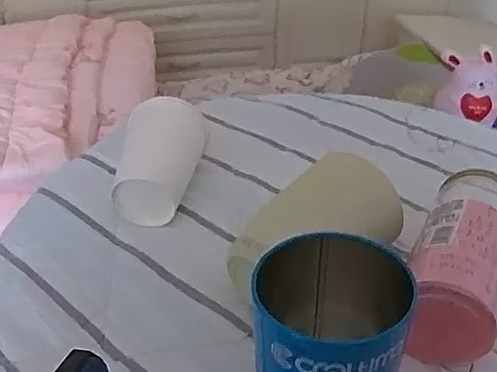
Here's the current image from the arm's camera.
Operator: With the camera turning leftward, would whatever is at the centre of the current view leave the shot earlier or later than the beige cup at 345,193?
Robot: later
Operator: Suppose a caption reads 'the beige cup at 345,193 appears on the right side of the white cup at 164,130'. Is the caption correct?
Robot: yes
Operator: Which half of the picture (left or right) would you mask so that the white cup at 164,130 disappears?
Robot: left
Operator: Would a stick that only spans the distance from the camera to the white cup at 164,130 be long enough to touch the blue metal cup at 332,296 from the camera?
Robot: yes
